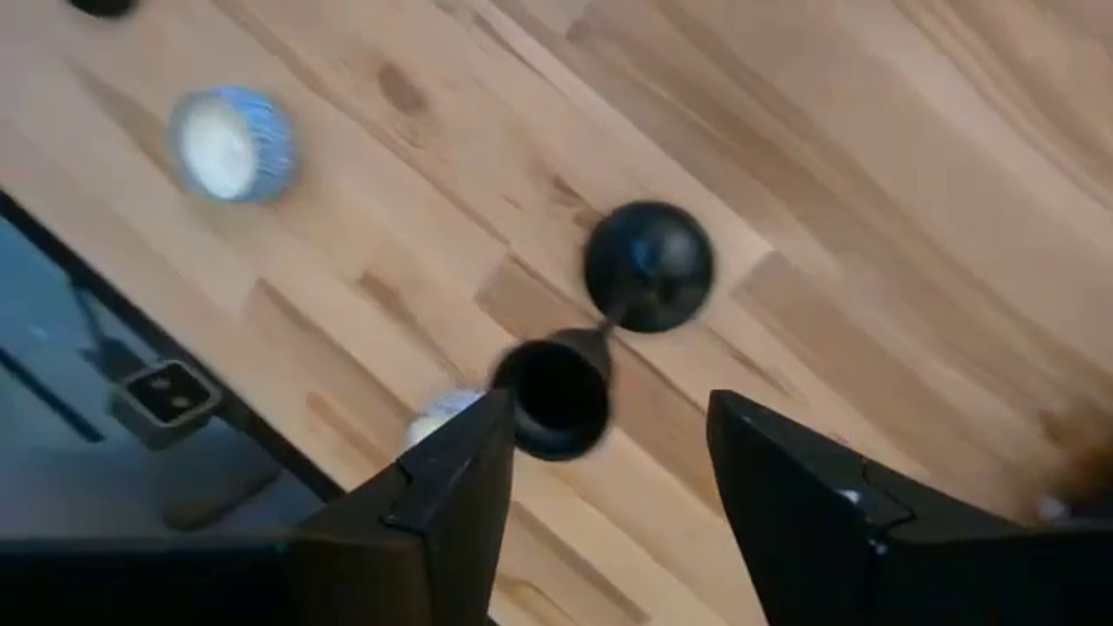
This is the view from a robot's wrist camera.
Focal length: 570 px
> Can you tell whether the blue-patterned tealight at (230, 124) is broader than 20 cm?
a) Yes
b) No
b)
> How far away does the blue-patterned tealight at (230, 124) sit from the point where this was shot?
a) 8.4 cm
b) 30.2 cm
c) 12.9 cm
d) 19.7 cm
b)
